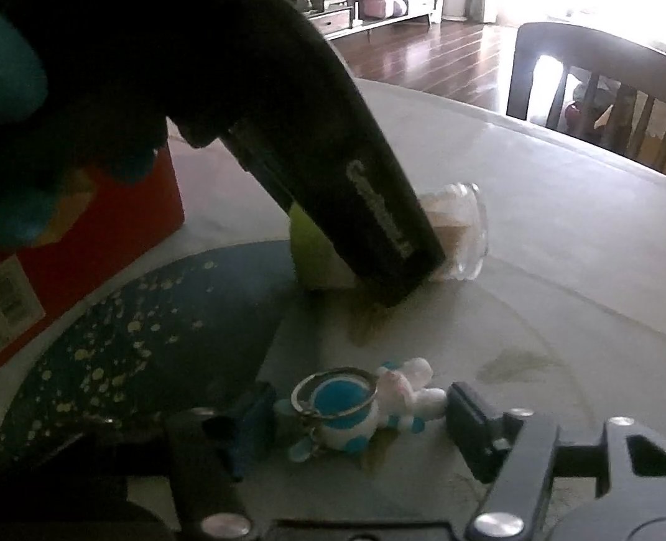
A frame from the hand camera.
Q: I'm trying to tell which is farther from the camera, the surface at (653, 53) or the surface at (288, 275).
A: The surface at (653, 53)
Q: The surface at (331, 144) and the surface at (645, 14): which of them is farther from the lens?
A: The surface at (645, 14)
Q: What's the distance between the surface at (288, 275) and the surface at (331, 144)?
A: Approximately 131 millimetres
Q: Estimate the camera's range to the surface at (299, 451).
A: Approximately 149 millimetres
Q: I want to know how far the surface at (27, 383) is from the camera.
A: Approximately 177 millimetres
